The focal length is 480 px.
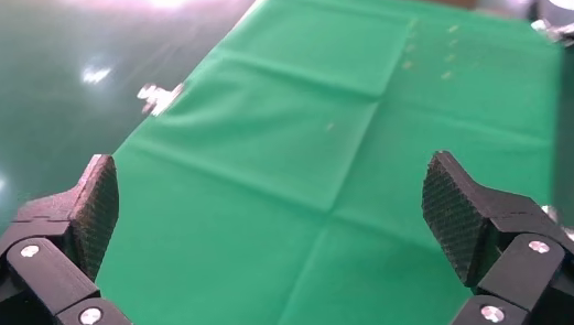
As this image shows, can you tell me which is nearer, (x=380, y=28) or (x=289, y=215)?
(x=289, y=215)

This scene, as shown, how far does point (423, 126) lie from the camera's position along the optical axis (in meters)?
0.768

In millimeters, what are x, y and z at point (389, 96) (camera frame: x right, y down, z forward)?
(168, -111, 813)

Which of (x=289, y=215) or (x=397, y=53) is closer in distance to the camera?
(x=289, y=215)

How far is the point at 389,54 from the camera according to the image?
0.894m

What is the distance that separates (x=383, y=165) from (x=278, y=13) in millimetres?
429

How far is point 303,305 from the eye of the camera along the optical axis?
55.6 cm

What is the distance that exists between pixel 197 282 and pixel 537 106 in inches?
23.98

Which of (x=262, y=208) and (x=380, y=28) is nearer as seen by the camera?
(x=262, y=208)

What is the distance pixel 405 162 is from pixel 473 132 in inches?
5.21

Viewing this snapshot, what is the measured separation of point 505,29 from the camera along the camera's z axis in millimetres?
968

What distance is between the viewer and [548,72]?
87.3 centimetres

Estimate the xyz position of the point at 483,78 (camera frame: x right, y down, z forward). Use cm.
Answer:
(33.5, -14.5, 85.6)

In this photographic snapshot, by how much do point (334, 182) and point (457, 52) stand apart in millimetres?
408

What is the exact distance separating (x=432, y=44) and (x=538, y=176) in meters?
0.334

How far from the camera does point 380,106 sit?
79.4 centimetres

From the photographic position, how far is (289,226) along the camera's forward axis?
0.624 meters

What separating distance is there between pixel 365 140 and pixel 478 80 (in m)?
0.263

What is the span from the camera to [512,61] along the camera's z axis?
0.898m

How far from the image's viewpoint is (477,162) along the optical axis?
0.720 metres

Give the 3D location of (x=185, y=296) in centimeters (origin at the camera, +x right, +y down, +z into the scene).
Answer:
(-11.8, 15.5, 55.1)
